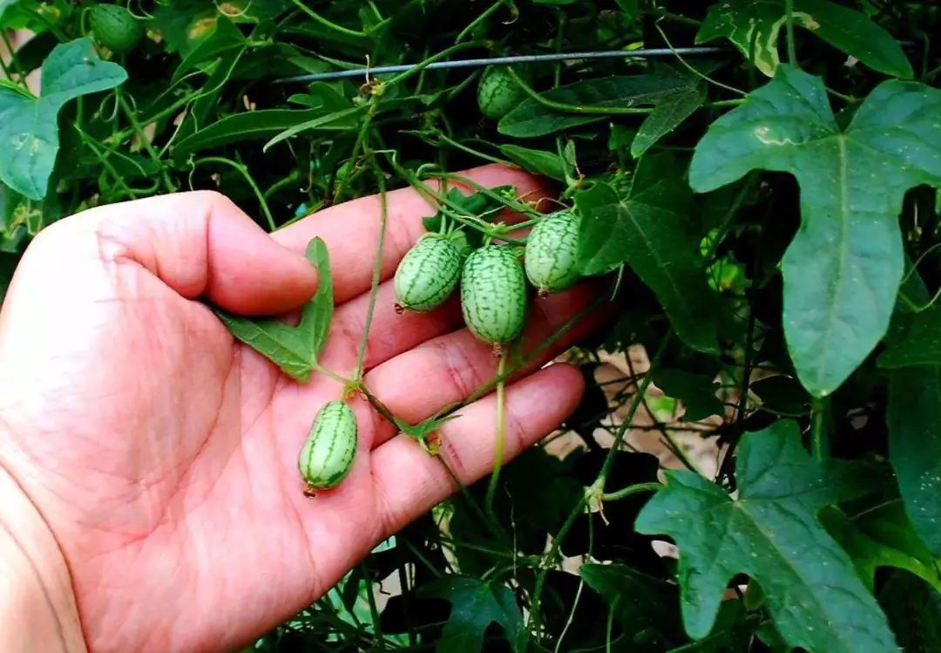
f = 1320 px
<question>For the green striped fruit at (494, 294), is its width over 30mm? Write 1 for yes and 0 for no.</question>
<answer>0</answer>
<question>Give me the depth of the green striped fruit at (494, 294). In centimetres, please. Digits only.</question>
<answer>34.5</answer>
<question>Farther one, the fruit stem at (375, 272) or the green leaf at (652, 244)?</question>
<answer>fruit stem</answer>
